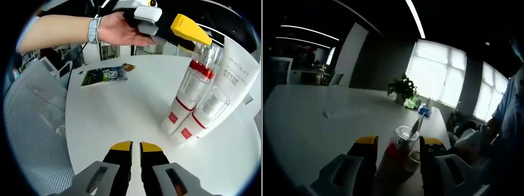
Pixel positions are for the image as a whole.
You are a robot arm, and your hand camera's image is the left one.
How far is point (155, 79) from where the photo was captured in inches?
11.35

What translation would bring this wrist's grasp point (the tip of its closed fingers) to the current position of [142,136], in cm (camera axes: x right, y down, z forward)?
(0.0, 0.6, 1.9)

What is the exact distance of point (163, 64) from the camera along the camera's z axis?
0.407 m

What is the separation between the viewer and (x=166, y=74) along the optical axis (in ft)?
1.074

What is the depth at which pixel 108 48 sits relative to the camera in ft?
6.887

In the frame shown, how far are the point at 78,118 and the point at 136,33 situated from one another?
21.6cm

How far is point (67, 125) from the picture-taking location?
0.466ft

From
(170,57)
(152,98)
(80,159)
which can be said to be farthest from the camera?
(170,57)

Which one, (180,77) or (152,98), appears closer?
(152,98)

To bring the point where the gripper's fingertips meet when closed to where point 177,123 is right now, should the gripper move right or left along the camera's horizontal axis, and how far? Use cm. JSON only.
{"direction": "right", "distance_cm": 4.8}

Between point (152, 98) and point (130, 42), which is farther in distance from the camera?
point (152, 98)

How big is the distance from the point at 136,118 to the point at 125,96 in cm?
7.0

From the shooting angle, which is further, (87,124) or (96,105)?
(96,105)

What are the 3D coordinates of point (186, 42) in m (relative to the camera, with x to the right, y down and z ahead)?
(0.088, -0.103, 0.102)

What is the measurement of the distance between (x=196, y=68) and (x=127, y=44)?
134 mm

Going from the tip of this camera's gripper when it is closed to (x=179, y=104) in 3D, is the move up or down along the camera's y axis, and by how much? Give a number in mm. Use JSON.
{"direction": "up", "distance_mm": 52}

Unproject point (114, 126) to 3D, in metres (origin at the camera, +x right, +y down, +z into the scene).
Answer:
(-0.040, 0.045, 0.157)

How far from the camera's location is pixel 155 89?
246 millimetres

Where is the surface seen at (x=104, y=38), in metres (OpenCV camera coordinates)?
(-0.062, -0.127, 0.128)

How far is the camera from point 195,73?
77mm

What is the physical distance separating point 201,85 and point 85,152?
193 millimetres

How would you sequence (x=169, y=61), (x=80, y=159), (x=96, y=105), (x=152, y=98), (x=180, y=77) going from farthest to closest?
(x=169, y=61) → (x=180, y=77) → (x=152, y=98) → (x=96, y=105) → (x=80, y=159)

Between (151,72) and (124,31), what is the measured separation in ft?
0.709

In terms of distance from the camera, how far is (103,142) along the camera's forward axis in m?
0.131

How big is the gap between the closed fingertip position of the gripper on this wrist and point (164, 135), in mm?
50

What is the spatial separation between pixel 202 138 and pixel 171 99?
13.3cm

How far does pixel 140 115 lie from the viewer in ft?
0.589
